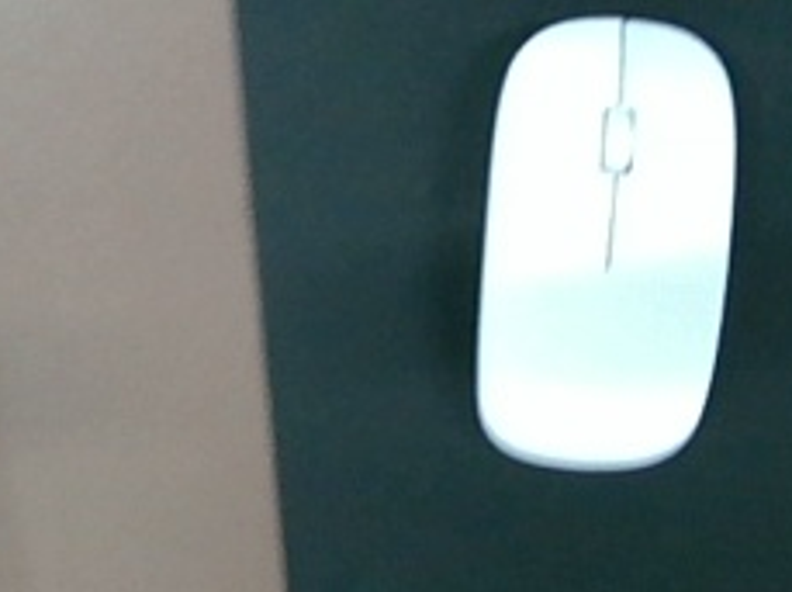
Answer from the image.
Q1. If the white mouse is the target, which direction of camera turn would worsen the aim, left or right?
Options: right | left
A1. left

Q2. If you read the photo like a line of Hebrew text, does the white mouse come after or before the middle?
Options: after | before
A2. before

